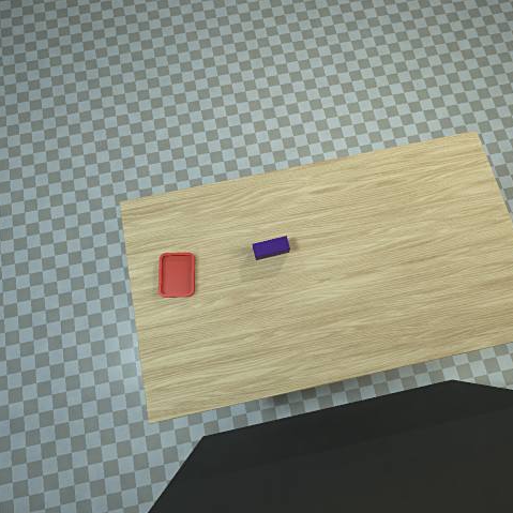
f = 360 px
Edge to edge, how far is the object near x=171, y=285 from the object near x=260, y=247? 14.9 cm
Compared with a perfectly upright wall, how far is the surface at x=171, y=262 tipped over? 90°
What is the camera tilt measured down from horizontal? 76°
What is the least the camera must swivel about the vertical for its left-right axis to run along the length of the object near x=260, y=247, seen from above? 14°
